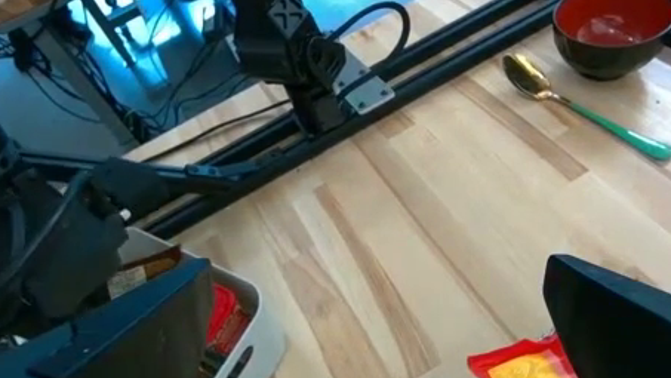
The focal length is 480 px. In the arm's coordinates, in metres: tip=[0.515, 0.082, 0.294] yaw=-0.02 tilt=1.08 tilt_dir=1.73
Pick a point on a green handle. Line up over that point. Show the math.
Green handle: pixel (655, 150)
Spot straight below the gripper: below the picture
Error right in the picture ≈ 0.196 m
Error up in the picture ≈ 0.270 m
Picture right, in the arm's axes = (cos(yaw), sin(yaw)) = (cos(-0.02), sin(-0.02)) = (1.000, -0.020)
Picture up, in the arm's axes = (-sin(yaw), cos(yaw)) = (0.020, 1.000)
Move = error right · picture right + error up · picture up = 0.196 · (1.000, -0.020) + 0.270 · (0.020, 1.000) = (0.201, 0.266) m
Goal = tip + move = (0.515, 0.082) + (0.201, 0.266) = (0.716, 0.348) m
Length of the move = √(0.201² + 0.266²) = 0.333 m
Already lined up (within 0.02 m)? 0.333 ≥ 0.02, so no
